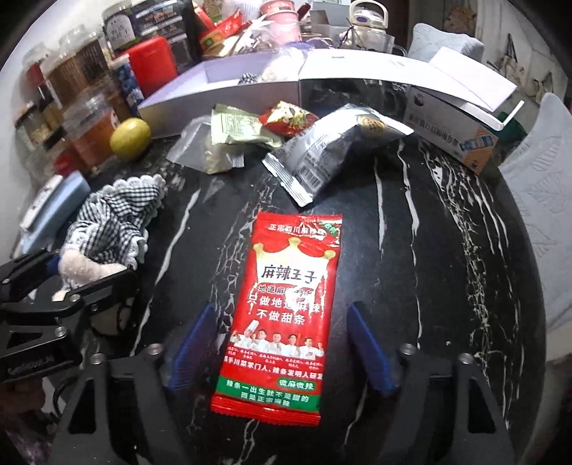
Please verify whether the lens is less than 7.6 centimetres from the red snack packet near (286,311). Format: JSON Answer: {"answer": false}
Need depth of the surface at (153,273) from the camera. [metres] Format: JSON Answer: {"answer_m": 0.147}
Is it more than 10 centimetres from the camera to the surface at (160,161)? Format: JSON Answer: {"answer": true}
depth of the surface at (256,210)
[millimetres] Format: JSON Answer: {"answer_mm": 167}
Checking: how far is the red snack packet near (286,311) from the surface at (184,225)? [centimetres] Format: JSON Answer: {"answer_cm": 10.9}
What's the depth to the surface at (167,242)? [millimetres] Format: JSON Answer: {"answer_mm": 160}
